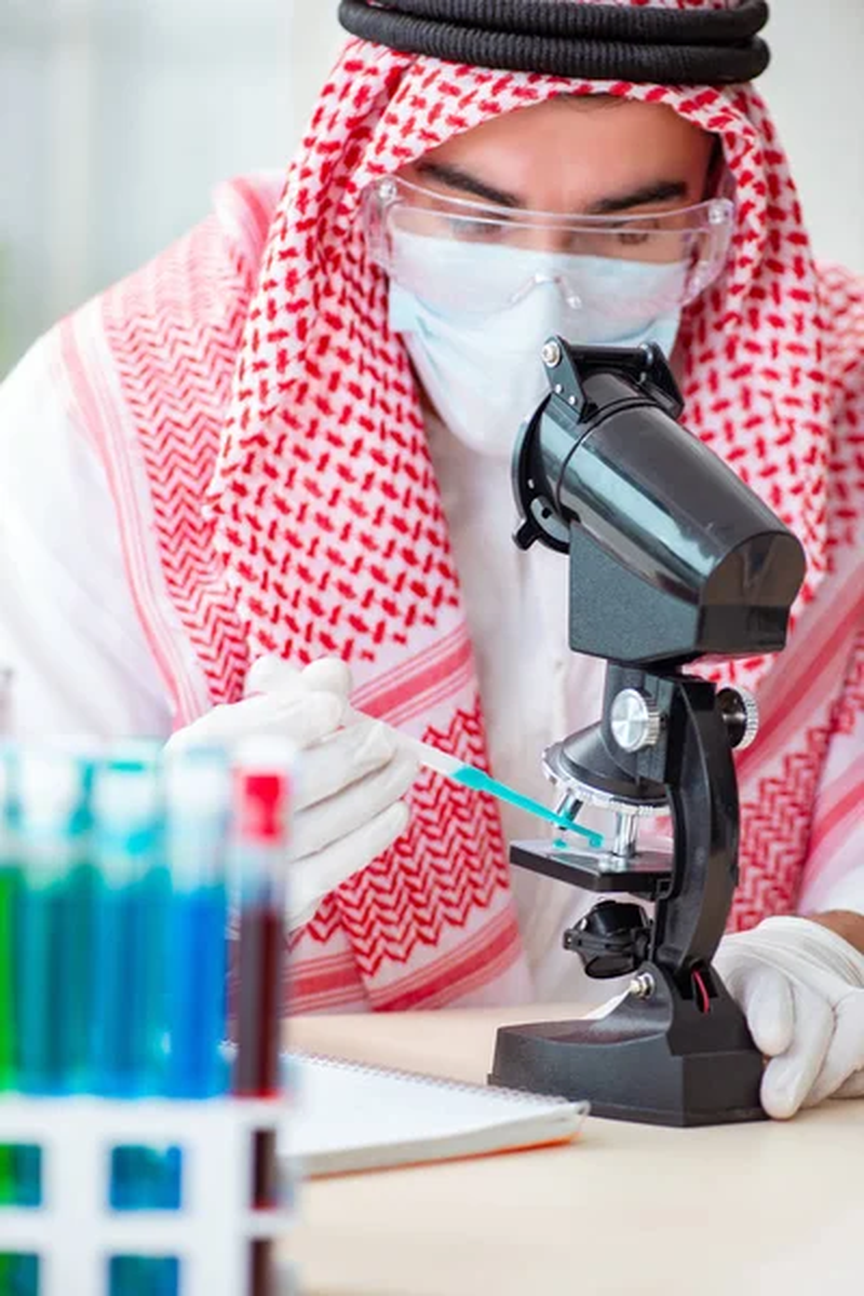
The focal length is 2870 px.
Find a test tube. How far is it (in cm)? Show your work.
Location: (262, 908)
Endpoints: (258, 1094), (262, 739)
Size in the image = sqrt((262 - 258)^2 + (1094 - 739)^2) = 355 px
True size ≈ 8.9 cm
Distance = focal length * true size / size in the image = 2870 * 8.9 / 355 = 72.0 cm
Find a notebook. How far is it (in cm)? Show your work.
Location: (409, 1117)
Endpoints: (286, 1117), (582, 1122)
Size in the image = sqrt((582 - 286)^2 + (1122 - 1117)^2) = 296 px
True size ≈ 10.0 cm
Distance = focal length * true size / size in the image = 2870 * 10.0 / 296 = 97.0 cm
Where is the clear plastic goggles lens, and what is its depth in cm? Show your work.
Location: (541, 253)
Endpoints: (368, 240), (722, 266)
Size in the image = sqrt((722 - 368)^2 + (266 - 240)^2) = 355 px
True size ≈ 16.5 cm
Distance = focal length * true size / size in the image = 2870 * 16.5 / 355 = 133.4 cm
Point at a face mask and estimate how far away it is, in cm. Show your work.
Location: (515, 338)
Endpoints: (424, 383), (685, 273)
Size in the image = sqrt((685 - 424)^2 + (383 - 273)^2) = 283 px
True size ≈ 13.3 cm
Distance = focal length * true size / size in the image = 2870 * 13.3 / 283 = 134.9 cm
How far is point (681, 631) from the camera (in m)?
0.992
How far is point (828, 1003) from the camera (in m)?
1.076
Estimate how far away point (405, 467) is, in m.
1.371
